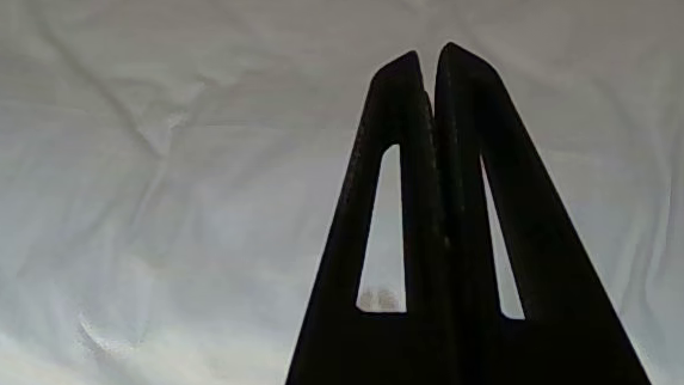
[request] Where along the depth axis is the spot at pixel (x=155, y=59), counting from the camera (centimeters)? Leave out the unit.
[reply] 52.2
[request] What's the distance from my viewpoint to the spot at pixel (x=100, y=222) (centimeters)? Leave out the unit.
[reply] 44.3
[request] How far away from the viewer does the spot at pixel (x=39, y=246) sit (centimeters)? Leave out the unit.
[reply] 43.9
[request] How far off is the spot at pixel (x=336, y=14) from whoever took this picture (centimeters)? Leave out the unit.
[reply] 54.8
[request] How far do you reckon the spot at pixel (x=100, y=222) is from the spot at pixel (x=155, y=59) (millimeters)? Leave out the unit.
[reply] 133
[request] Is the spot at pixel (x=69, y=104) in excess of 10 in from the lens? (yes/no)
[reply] yes
